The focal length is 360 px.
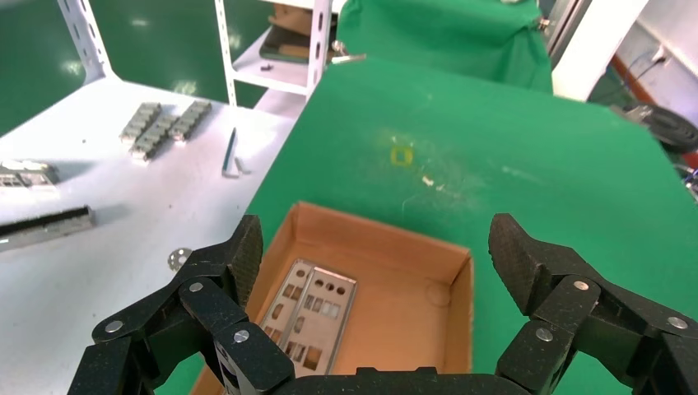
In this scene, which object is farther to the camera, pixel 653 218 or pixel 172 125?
pixel 172 125

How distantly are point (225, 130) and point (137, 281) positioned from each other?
1.051ft

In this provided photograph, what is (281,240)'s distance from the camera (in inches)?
13.42

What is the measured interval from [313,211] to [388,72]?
1.331 ft

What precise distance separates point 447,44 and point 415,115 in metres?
0.654

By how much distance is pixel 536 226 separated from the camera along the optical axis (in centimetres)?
44.1

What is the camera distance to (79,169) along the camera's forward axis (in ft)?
1.835

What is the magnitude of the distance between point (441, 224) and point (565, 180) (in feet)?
0.739

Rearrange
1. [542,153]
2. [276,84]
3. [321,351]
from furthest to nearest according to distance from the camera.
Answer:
[276,84] → [542,153] → [321,351]

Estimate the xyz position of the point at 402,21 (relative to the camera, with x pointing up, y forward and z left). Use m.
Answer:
(0.540, 1.066, -0.156)

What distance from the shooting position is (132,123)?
0.615 m

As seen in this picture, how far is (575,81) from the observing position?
156.4cm

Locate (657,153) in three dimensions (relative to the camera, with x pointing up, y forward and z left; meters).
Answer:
(0.080, 0.588, -0.509)

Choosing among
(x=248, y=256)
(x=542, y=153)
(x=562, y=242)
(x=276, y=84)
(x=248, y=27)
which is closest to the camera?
(x=248, y=256)

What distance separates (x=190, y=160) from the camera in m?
0.597

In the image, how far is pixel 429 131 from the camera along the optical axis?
0.549 m

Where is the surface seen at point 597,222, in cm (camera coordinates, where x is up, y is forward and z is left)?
(-2.7, 45.9, -31.9)

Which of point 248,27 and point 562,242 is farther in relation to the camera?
point 248,27

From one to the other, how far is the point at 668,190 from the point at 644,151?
93 mm

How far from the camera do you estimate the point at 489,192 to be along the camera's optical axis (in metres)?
0.471

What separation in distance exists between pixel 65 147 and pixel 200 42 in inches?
71.35

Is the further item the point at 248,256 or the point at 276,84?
the point at 276,84

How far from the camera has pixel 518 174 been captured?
50.6 cm
